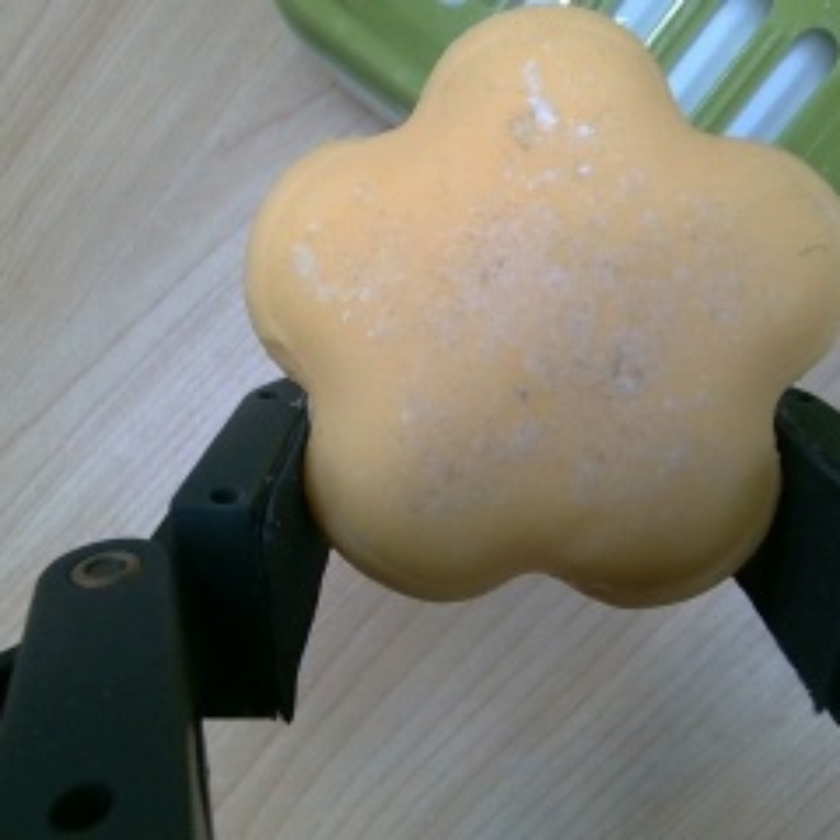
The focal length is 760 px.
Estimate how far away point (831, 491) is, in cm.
7.6
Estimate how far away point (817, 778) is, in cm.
18.3
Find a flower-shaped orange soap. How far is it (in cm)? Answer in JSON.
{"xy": [554, 271], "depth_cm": 7.2}
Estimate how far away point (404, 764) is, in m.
0.191
